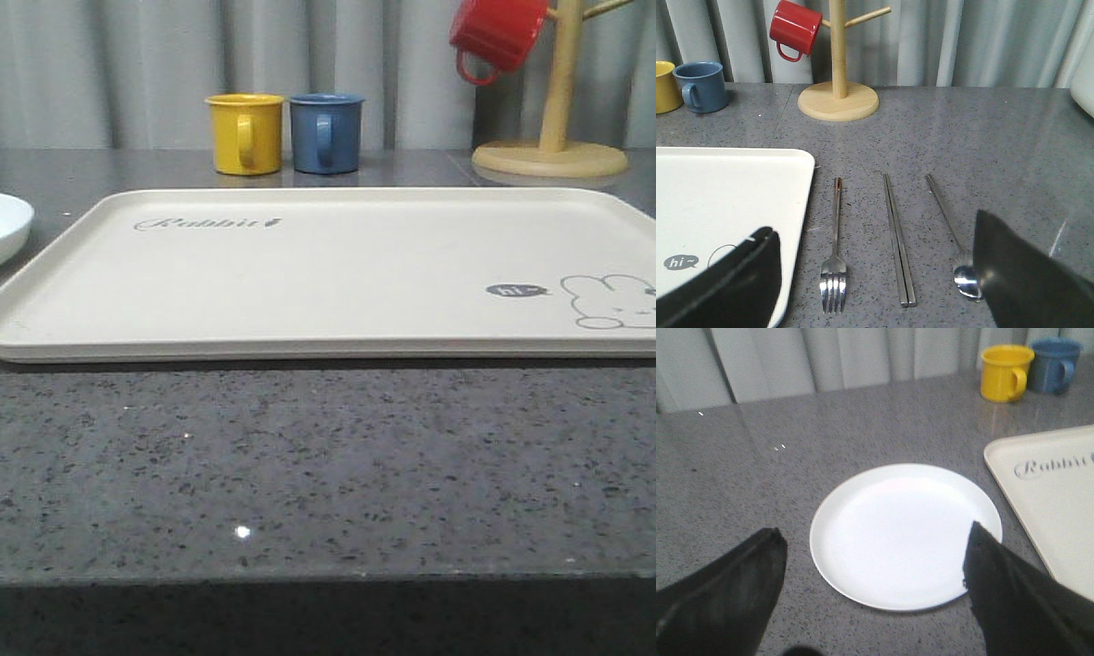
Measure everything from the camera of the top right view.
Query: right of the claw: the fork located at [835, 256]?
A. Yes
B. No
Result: B
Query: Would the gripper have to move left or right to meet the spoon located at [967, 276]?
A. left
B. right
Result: B
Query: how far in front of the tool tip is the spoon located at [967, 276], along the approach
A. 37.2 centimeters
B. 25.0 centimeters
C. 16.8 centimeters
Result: C
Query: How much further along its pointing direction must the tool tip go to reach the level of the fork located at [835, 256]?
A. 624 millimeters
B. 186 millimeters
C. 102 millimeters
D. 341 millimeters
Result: B
